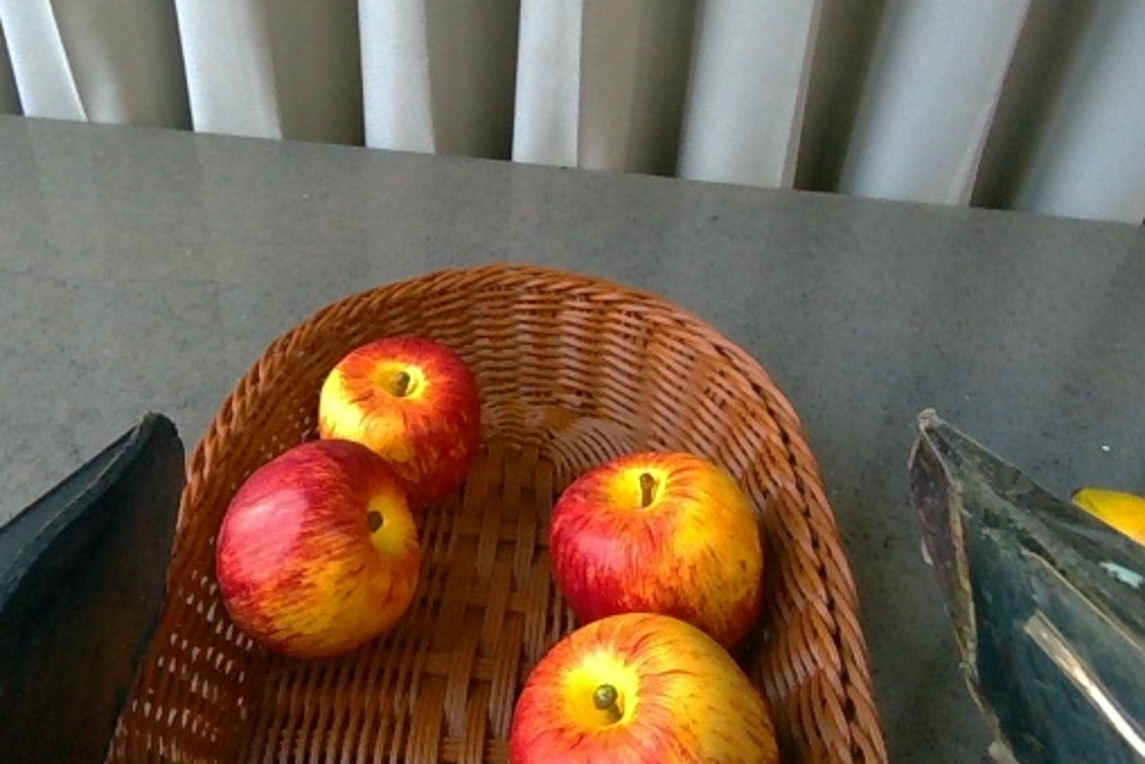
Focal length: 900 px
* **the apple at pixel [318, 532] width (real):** 70 mm
